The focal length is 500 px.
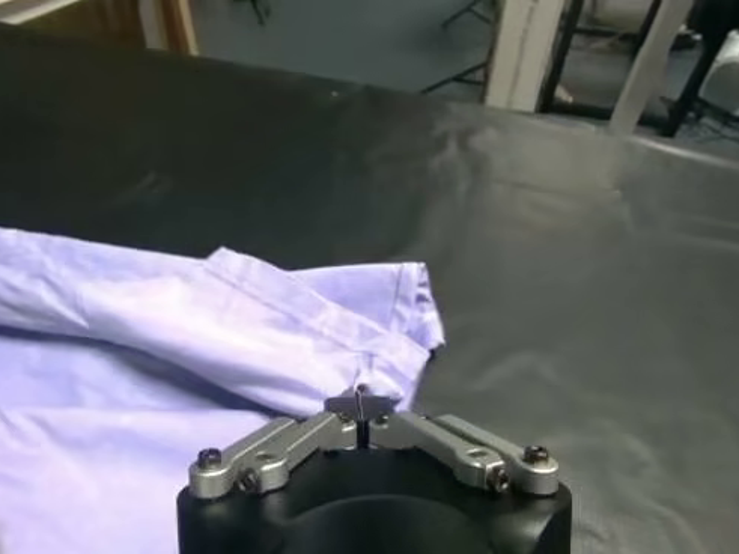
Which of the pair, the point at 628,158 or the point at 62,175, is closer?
the point at 62,175

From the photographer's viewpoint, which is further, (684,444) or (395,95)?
(395,95)

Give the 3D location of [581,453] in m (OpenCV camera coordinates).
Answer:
(0.107, 0.089, 0.256)

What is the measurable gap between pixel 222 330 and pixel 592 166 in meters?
0.352

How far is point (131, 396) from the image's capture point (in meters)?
0.254

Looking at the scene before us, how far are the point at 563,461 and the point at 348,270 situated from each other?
154 mm

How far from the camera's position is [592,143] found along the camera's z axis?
0.472 meters

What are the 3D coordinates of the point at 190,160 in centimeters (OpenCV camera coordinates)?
(-15.6, -10.2, 42.2)

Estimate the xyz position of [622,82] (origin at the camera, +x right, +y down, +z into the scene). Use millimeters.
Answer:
(1278, -989, 2616)

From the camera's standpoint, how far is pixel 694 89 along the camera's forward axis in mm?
1964

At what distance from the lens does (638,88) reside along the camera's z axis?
1265mm

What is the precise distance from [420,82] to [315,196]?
2.351 m

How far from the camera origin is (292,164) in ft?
1.393

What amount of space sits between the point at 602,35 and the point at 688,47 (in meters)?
0.462

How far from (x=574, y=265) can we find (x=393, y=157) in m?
0.178

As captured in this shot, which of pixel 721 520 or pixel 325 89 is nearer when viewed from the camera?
pixel 721 520

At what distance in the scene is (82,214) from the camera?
36.3 centimetres

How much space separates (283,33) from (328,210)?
9.799 ft

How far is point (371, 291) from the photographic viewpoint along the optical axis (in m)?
0.296

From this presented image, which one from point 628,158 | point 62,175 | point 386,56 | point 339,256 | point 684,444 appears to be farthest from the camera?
point 386,56

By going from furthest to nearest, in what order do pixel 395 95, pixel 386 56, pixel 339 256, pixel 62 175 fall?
pixel 386 56 → pixel 395 95 → pixel 62 175 → pixel 339 256

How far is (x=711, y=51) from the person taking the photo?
188.1 centimetres

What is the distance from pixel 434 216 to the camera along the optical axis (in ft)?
1.261
